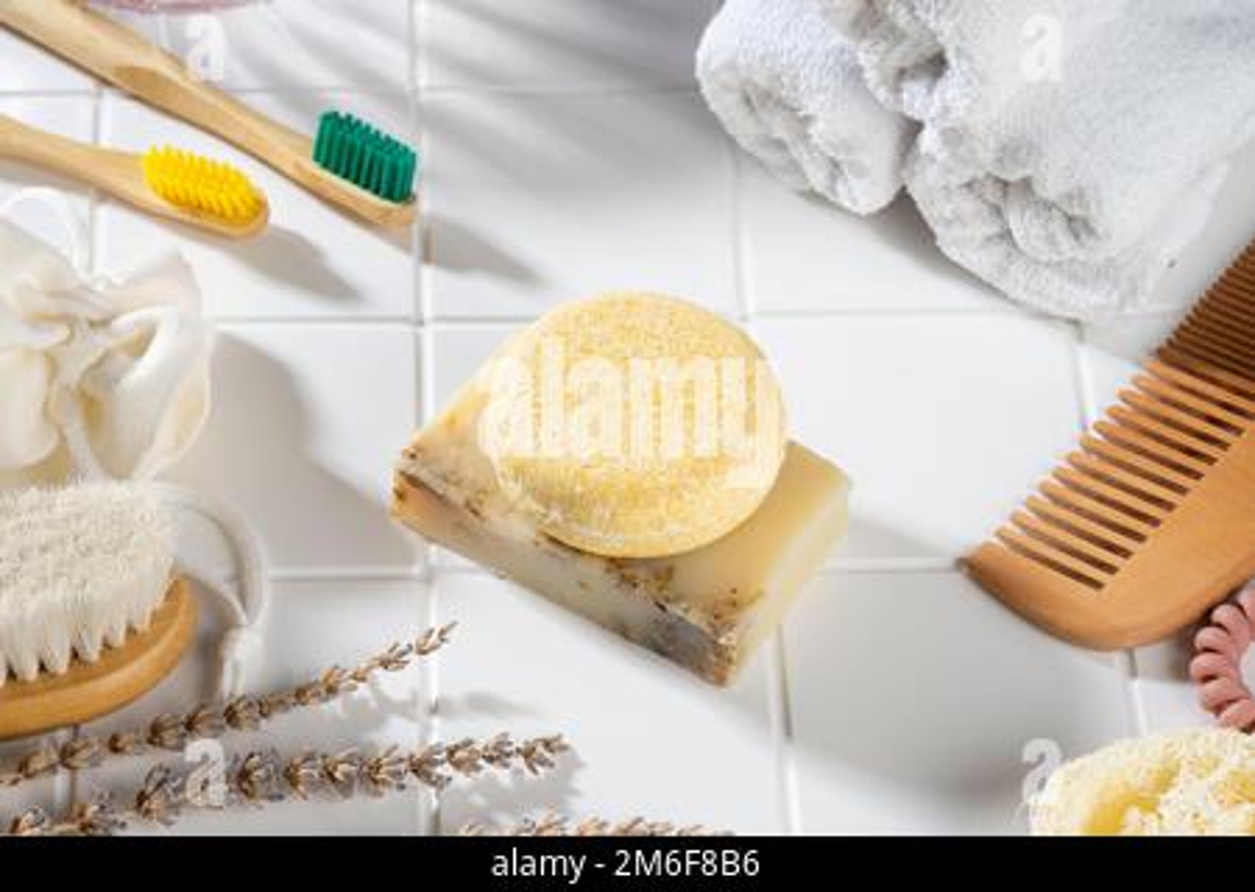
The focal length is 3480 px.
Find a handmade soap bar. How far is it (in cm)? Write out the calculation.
Location: (628, 592)
Opposite edges: (394, 491), (801, 586)
Size in the image = √((801 − 394)² + (586 − 491)²) = 418 px
Physical size ≈ 8.8 cm
Depth = focal length × physical size ÷ size in the image = 3480 × 8.8 ÷ 418 = 73.3 cm
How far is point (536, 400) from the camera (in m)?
0.72
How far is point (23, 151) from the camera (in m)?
0.81
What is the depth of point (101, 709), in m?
0.73
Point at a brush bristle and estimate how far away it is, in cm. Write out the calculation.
Location: (202, 185)
Opposite edges: (146, 163), (260, 210)
Size in the image = √((260 − 146)² + (210 − 163)²) = 123 px
Physical size ≈ 2.8 cm
Depth = focal length × physical size ÷ size in the image = 3480 × 2.8 ÷ 123 = 79.2 cm
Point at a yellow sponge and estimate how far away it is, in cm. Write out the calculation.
Location: (634, 425)
Opposite edges: (489, 408), (785, 441)
Size in the image = √((785 − 489)² + (441 − 408)²) = 298 px
Physical size ≈ 6.2 cm
Depth = focal length × physical size ÷ size in the image = 3480 × 6.2 ÷ 298 = 72.4 cm
